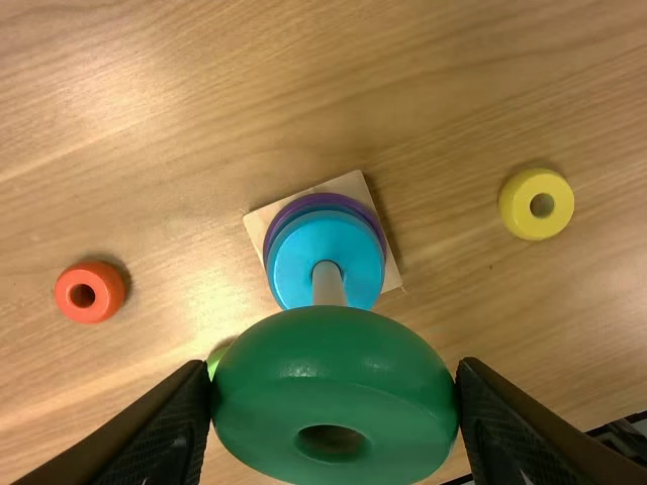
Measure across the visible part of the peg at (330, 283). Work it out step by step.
Physical span ≈ 1.3 cm
Edges: (313, 284), (342, 283)
Span in the image = sqrt((342 - 313)^2 + (284 - 283)^2) = 29 px
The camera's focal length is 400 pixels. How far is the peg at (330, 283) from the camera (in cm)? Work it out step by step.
Depth = focal length * physical span / span in the image = 400 * 1.3 / 29 = 17.9 cm
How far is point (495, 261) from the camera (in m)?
0.29
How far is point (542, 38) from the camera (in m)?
0.26
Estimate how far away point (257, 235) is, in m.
0.26
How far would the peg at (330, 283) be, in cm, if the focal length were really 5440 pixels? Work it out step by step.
Depth = focal length * physical span / span in the image = 5440 * 1.3 / 29 = 243.9 cm
